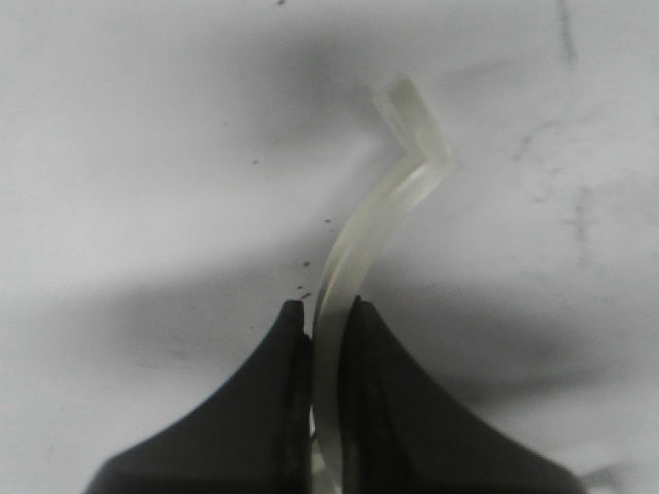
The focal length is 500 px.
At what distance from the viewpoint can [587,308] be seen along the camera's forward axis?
0.140 meters

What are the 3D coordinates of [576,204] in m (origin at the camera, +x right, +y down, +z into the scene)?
(0.065, -0.005, 0.135)

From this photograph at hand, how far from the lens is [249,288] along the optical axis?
141 mm

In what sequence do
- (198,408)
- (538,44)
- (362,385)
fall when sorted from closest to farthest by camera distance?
(198,408) → (362,385) → (538,44)

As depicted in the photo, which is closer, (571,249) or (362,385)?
(362,385)

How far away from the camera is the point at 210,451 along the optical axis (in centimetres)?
6.2

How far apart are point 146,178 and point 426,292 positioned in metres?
0.082

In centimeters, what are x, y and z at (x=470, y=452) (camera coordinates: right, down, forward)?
(1.8, 2.9, 6.5)

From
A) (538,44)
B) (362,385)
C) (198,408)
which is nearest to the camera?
(198,408)

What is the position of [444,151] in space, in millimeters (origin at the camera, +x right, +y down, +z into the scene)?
(30, -19, 132)

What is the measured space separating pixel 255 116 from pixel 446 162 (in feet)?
0.168

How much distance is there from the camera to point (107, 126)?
5.21 inches

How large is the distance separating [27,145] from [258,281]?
0.231 ft

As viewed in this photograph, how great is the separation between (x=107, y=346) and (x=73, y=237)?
3.2 centimetres

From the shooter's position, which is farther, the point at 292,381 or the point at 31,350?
the point at 31,350

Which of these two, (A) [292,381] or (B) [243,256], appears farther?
(B) [243,256]

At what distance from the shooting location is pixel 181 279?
0.461 feet

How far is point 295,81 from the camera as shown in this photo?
0.424ft

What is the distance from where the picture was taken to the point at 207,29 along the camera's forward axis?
5.00 inches

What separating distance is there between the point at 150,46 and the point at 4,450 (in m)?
0.126

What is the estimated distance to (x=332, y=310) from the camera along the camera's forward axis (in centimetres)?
12.5

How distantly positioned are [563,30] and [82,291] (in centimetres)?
14.4

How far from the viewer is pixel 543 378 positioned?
0.475ft
